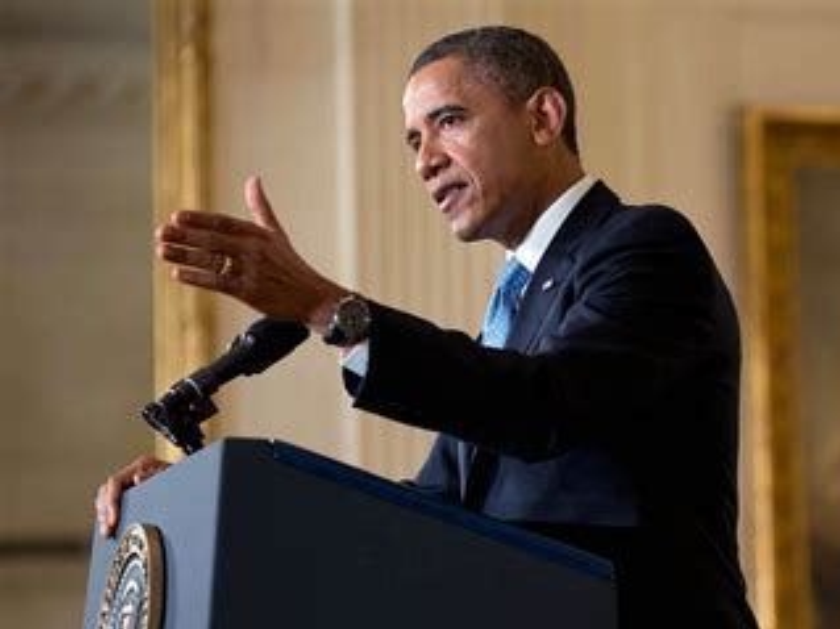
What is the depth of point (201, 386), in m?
6.727
